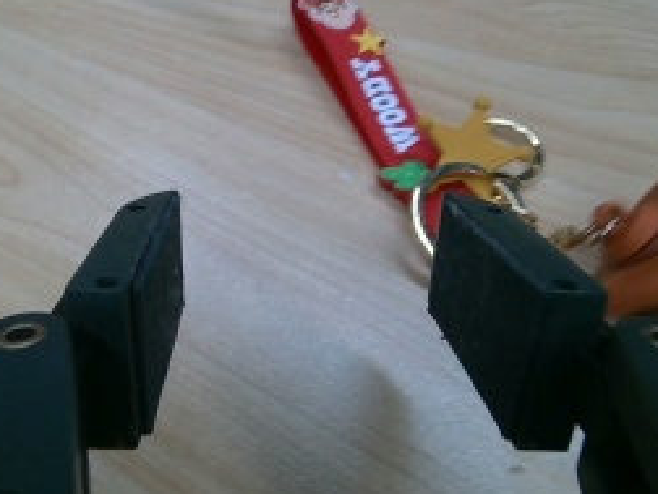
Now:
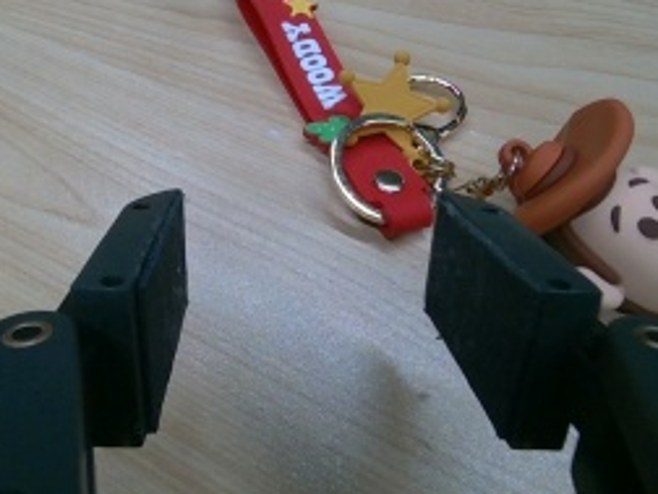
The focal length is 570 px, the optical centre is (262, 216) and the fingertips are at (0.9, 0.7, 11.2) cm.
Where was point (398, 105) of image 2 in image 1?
[478, 154]
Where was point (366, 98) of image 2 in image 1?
[447, 145]
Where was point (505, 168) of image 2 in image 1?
[598, 227]
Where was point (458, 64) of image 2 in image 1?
[528, 106]
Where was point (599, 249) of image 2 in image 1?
out of view
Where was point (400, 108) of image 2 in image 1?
[481, 157]
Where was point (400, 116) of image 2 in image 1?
[481, 166]
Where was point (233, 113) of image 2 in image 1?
[301, 153]
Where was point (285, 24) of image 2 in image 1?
[355, 61]
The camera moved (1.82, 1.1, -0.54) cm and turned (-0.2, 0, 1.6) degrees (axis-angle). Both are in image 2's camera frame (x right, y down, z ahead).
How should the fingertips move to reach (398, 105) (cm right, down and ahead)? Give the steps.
Match in image 1: (478, 154)
Lens distortion: small
With the camera's turn undone = (478, 154) rotated by (0.2, 0, -1.6) degrees = (476, 146)
Shift in x = 476 - 398 = 78 px
Pixels from centre = 476 - 262 = 214 px
Depth = (focal length * move right - pixels from centre * move ahead) / shift = (570 * 1.82 - 214 * (-0.54)) / 78 = (1037.4 - (-115.56)) / 78 = 1152.96 / 78 = 14.8 cm
Right of the camera = (x - centre x) * depth / focal length = (398 - 262) * 14.8 / 570 = 3.5 cm
Down from the camera = (y - centre y) * depth / focal length = (105 - 216) * 14.8 / 570 = -2.9 cm
From the fingertips = (right, down, depth) - fingertips = (3.5, -2.9, 14.8) - (0.9, 0.7, 11.2) = (2.6, -3.6, 3.6) cm
Between the fingers? no
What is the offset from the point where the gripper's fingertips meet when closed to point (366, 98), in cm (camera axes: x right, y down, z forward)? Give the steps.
Match in image 1: (447, 145)
Lens distortion: small
With the camera's turn undone = (447, 145) rotated by (0.2, 0, -1.6) degrees = (445, 138)
Shift in x = 445 - 366 = 79 px
Pixels from centre = 445 - 262 = 183 px
Depth = (focal length * move right - pixels from centre * move ahead) / shift = (570 * 1.82 - 183 * (-0.54)) / 79 = (1037.4 - (-98.82)) / 79 = 1136.22 / 79 = 14.4 cm
Right of the camera = (x - centre x) * depth / focal length = (366 - 262) * 14.4 / 570 = 2.6 cm
Down from the camera = (y - centre y) * depth / focal length = (98 - 216) * 14.4 / 570 = -3.0 cm
From the fingertips = (right, down, depth) - fingertips = (2.6, -3.0, 14.4) - (0.9, 0.7, 11.2) = (1.7, -3.7, 3.2) cm
Between the fingers? no
